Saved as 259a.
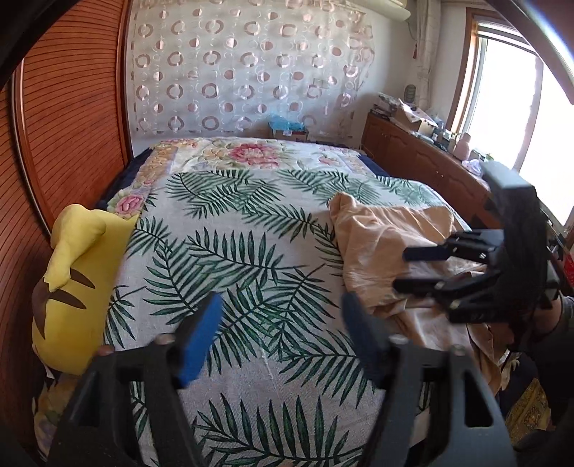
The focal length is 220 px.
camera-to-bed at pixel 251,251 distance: 26 centimetres.
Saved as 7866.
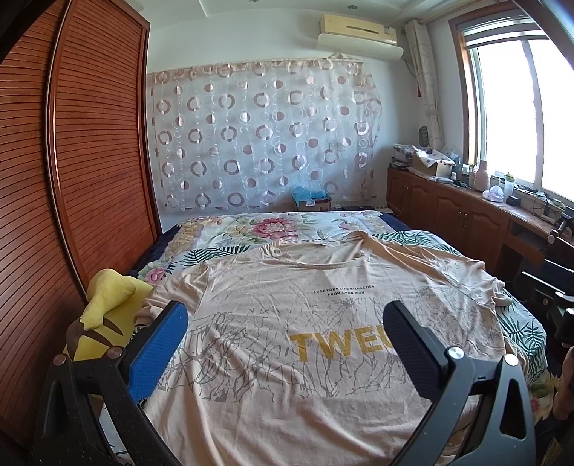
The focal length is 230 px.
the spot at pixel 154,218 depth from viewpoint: 127 centimetres.
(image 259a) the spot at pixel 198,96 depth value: 154 centimetres.
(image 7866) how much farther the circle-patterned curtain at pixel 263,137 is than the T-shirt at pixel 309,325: 171 centimetres.
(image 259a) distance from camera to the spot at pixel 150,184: 74 centimetres.
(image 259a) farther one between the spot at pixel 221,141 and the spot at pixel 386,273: The spot at pixel 221,141.
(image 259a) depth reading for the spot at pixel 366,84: 168 centimetres.
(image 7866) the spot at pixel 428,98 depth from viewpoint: 167 centimetres.
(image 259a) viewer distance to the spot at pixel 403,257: 22 centimetres.
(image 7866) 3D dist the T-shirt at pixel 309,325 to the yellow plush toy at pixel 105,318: 48 centimetres.
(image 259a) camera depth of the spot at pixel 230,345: 18 centimetres.
